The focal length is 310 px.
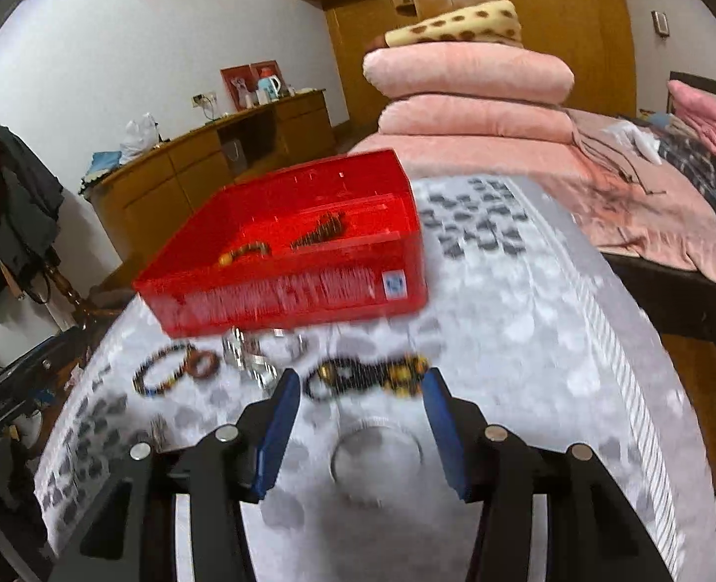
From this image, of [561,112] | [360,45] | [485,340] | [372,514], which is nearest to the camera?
[372,514]

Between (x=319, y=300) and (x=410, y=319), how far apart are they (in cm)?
6.8

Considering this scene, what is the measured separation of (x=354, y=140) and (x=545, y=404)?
329.3cm

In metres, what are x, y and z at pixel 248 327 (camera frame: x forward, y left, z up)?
(0.234, 0.089, -0.029)

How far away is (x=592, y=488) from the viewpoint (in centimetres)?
4.5

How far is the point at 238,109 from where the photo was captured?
2.13 meters

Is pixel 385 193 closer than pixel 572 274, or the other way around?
pixel 572 274

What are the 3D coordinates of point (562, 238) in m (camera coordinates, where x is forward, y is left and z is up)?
(0.258, -0.209, 0.056)

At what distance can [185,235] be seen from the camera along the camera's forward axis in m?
0.30

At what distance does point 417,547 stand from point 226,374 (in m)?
0.18

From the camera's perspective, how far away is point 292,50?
2.48m

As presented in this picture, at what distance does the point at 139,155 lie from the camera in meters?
1.23

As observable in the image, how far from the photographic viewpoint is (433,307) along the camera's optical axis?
225mm

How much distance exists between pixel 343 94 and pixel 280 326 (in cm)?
416.5

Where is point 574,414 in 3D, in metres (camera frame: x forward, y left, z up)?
(0.132, -0.125, -0.070)

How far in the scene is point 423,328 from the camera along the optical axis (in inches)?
8.33

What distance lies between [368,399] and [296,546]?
9.7 centimetres

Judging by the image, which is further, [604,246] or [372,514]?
[604,246]

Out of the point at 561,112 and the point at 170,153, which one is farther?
the point at 170,153

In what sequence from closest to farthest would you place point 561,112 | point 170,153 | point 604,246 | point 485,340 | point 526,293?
point 485,340
point 526,293
point 604,246
point 561,112
point 170,153

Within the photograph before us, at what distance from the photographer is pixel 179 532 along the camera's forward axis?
11.4cm

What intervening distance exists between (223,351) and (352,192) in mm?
264

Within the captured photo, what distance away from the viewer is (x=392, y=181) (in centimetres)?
37.9
